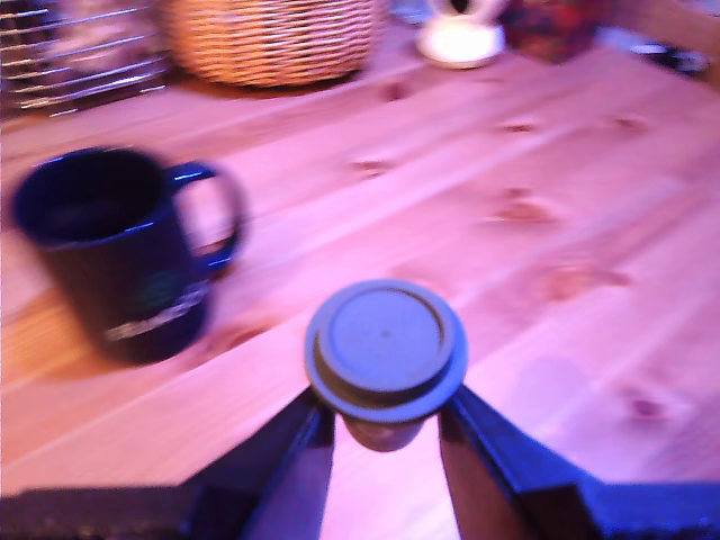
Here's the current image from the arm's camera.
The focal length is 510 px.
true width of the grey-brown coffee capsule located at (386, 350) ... 3.4cm
